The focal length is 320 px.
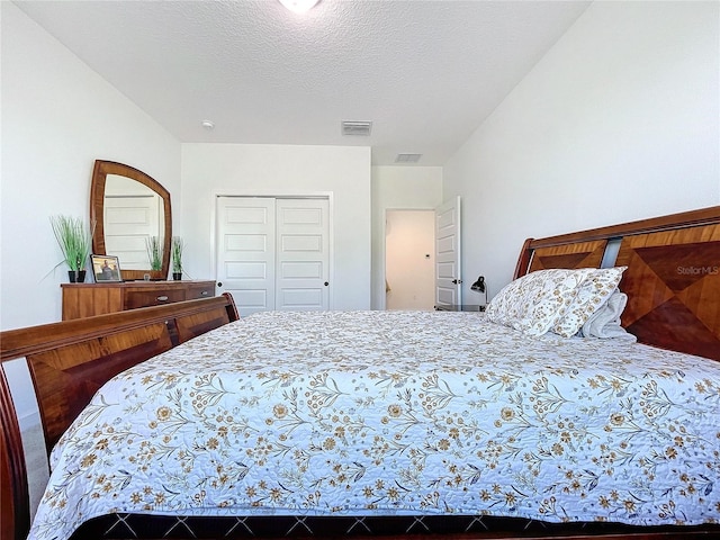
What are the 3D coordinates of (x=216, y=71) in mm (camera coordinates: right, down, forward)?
(-1176, -1627, 2596)

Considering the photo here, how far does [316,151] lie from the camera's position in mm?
4145

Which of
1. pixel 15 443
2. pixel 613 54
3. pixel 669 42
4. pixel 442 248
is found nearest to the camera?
pixel 15 443

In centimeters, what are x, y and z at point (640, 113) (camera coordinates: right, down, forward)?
(142, -79, 160)

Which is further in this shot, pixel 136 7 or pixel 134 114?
pixel 134 114

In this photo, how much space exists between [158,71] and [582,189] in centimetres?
334

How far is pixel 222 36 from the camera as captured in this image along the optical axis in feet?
7.27

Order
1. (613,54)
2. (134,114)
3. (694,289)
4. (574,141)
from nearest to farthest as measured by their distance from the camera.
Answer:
(694,289) < (613,54) < (574,141) < (134,114)

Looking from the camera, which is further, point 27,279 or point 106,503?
point 27,279

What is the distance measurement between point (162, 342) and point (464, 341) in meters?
1.25

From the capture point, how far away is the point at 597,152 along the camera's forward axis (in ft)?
6.14

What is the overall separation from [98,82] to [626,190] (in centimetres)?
397

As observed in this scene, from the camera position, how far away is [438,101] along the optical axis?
3.05m

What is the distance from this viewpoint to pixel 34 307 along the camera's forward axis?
2166 mm

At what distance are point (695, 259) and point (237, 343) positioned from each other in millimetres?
1766

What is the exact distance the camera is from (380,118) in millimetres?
3377

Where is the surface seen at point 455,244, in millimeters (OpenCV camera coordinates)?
(1225, -326, 4082)

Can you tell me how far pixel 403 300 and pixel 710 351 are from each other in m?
5.84

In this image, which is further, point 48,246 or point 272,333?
point 48,246

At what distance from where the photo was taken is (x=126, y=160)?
10.2ft

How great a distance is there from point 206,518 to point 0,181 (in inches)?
95.9

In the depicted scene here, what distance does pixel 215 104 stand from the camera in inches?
122

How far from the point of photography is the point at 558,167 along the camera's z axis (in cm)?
222
